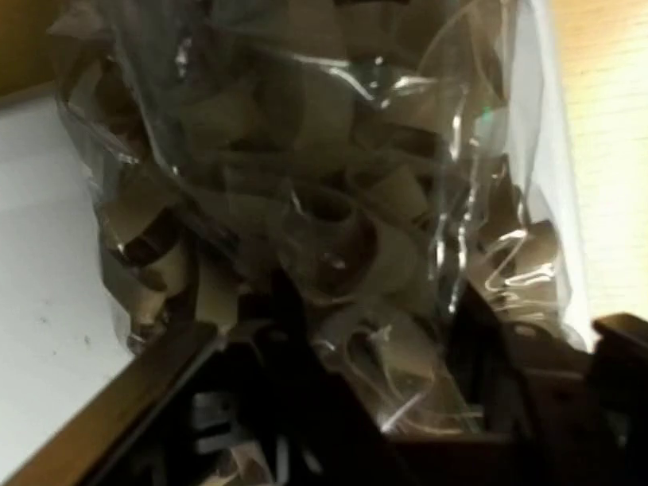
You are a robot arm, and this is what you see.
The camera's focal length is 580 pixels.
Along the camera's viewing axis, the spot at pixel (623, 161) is 14.1 in out.
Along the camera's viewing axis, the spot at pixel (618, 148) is 14.0 in out.
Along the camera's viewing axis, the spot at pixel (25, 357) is 10.8 in out.
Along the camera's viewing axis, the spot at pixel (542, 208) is 8.4 in out.
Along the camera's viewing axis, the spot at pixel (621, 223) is 14.6 in out.
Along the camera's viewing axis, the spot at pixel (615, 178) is 14.2 in out.
